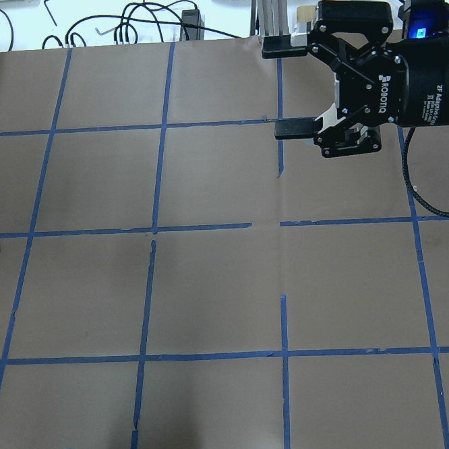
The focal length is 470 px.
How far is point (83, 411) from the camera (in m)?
0.766
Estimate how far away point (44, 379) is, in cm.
79.0
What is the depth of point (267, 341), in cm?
79.6
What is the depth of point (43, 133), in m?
1.002
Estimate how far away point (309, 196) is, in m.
0.904
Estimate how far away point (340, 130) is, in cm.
44.2
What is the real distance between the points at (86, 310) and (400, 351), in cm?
54.5
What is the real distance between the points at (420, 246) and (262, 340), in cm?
33.0
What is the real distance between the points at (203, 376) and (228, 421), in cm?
8.1
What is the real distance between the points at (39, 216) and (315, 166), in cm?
54.8
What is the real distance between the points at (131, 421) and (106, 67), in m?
0.771
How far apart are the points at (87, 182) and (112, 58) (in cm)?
33.1
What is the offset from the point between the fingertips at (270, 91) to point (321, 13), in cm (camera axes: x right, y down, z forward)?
3.9, -3.9, -6.8
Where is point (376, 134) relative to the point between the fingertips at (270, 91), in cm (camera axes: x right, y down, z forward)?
10.3, 3.4, 2.8
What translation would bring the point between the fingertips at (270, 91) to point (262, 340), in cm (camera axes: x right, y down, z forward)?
-1.5, 31.3, 36.5
